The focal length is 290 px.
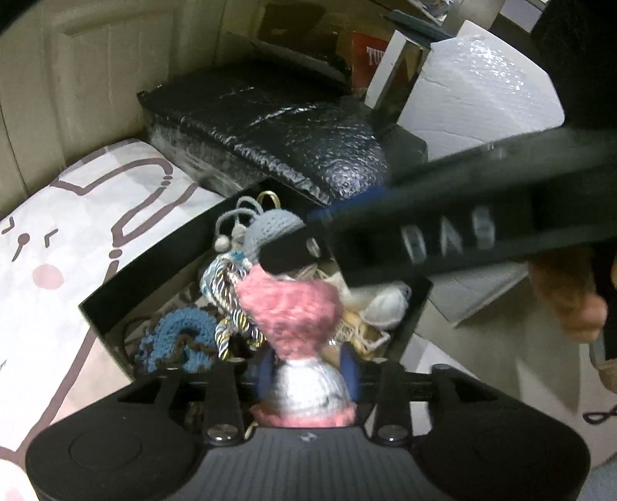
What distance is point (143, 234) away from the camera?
0.863ft

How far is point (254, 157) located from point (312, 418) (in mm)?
212

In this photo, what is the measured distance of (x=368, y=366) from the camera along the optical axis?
107mm

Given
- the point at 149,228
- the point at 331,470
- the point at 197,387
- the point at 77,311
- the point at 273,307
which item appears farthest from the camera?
the point at 149,228

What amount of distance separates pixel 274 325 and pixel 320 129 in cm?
24.5

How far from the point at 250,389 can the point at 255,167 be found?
0.201m

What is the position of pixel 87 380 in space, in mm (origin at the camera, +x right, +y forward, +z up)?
(-182, 180, -74)

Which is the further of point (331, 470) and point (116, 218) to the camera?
point (116, 218)

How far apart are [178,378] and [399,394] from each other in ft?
0.230

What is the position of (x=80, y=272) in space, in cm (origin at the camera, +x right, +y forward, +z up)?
(-23.0, 22.8, 1.8)

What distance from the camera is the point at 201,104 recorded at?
0.247 meters

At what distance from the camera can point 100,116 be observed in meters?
0.279

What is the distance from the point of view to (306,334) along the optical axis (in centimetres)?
11.4

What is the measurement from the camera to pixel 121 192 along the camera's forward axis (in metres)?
0.288

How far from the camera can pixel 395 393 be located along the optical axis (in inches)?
3.19

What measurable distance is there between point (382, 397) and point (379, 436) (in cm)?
1.9

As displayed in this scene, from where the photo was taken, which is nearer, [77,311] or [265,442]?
[265,442]

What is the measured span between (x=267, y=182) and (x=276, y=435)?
22.1cm

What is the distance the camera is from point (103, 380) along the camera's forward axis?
0.610 feet

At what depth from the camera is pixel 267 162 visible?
0.757 ft

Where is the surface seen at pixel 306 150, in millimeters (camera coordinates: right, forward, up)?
(-4, 251, 130)

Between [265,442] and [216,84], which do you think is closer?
[265,442]

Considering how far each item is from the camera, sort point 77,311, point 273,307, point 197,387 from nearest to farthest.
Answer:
point 197,387 < point 273,307 < point 77,311
